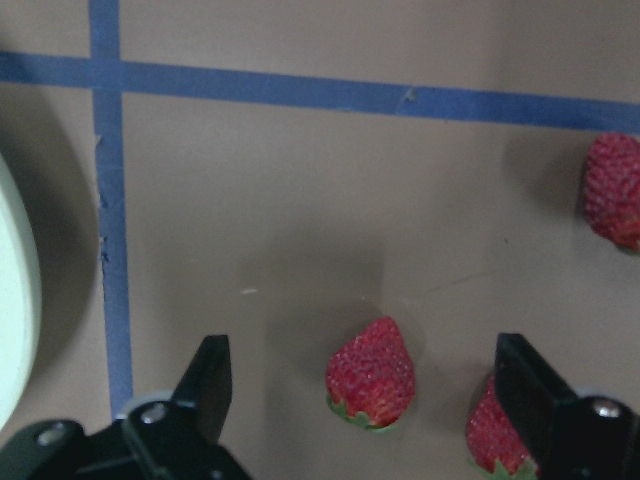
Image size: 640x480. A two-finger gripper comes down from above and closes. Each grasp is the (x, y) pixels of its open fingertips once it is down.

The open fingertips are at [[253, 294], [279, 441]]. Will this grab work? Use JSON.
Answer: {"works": false, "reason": "misses"}

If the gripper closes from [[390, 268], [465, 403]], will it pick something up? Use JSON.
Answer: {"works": false, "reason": "misses"}

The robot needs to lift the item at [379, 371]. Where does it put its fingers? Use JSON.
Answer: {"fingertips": [[295, 372], [439, 361]]}

